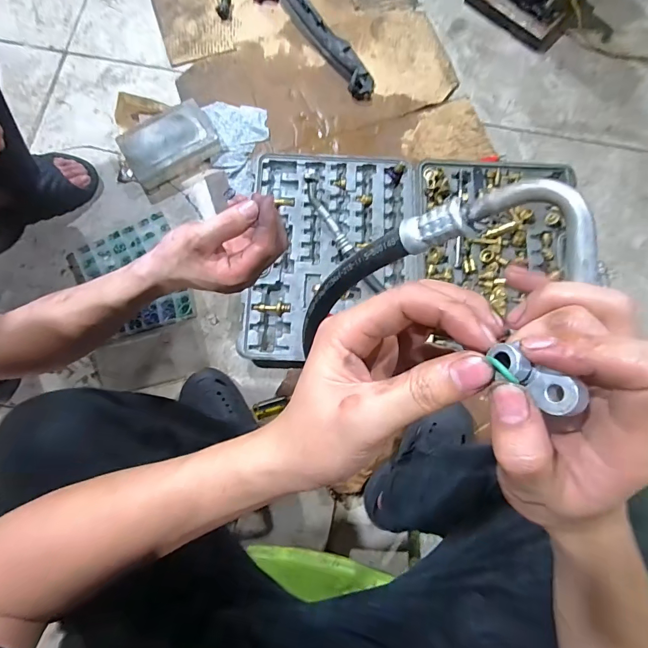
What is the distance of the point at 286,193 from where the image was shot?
32.34 inches

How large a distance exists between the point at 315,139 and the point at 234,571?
2.747 ft

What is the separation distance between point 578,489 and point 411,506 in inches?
18.10

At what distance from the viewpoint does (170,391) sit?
77.9cm

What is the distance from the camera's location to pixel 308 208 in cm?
81.1

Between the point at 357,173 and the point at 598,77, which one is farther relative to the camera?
the point at 598,77

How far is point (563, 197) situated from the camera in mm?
171

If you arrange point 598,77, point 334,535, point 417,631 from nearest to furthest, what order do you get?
point 417,631, point 334,535, point 598,77

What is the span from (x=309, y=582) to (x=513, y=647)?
28.5 cm

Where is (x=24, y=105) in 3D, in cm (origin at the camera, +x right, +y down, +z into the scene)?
(-70.1, -51.4, 88.9)

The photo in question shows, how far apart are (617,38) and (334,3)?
76.0 cm

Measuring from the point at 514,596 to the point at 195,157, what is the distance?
0.91 meters

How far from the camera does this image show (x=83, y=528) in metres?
0.22

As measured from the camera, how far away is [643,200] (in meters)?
0.86

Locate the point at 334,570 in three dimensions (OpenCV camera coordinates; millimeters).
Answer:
(14, 331, 526)

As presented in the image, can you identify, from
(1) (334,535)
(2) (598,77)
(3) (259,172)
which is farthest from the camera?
(2) (598,77)

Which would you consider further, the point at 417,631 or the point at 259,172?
the point at 259,172

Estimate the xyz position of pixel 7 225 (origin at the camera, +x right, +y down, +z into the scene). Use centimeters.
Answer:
(-69.3, -21.8, 84.3)

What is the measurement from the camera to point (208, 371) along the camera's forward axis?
740 millimetres

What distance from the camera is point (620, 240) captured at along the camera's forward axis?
32.98 inches

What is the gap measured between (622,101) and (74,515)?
1298 millimetres

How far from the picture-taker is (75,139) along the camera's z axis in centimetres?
88.1
